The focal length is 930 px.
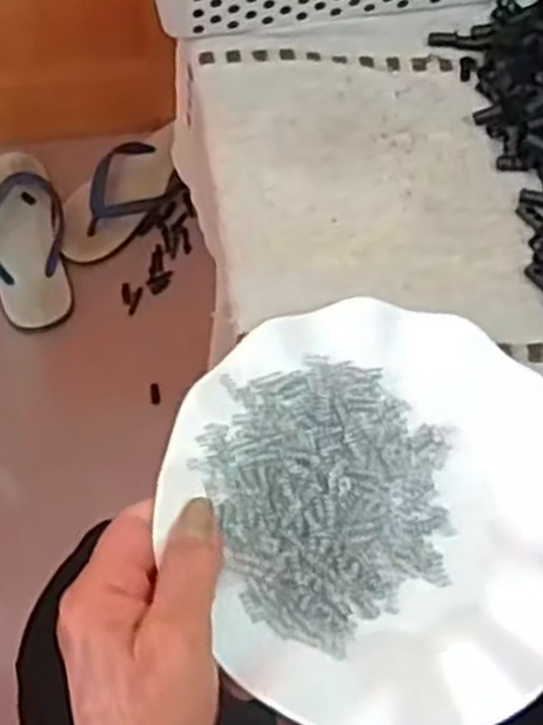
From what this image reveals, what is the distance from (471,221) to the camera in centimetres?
53.6

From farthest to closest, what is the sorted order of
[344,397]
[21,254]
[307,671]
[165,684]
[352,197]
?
1. [21,254]
2. [352,197]
3. [344,397]
4. [307,671]
5. [165,684]

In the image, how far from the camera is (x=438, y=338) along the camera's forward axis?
1.446 feet

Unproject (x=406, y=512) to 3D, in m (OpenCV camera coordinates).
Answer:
(0.059, 0.066, 0.424)

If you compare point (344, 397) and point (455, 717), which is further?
point (344, 397)

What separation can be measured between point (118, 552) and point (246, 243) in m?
0.201

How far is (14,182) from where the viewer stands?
1.079 metres

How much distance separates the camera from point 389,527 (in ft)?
1.381

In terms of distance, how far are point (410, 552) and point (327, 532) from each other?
0.038 m

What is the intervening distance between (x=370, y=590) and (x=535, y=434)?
10.1cm

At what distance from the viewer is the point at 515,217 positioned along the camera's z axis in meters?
0.536

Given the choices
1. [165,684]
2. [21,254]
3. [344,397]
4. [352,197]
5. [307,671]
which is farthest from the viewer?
[21,254]

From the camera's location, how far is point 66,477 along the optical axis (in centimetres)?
105.6

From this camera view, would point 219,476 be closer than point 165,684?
No

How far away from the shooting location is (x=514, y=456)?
0.427 m

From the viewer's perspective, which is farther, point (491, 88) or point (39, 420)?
point (39, 420)

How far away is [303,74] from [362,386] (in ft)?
0.769

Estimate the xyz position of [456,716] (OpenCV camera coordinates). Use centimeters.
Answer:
(7.1, 13.5, 37.8)

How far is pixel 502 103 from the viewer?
0.553 m

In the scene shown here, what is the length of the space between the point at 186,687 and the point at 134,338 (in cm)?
73.7

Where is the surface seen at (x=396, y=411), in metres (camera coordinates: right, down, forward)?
(0.058, 0.022, 0.443)

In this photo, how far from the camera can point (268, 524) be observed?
1.358 ft

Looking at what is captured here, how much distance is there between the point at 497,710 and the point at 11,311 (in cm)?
77.0
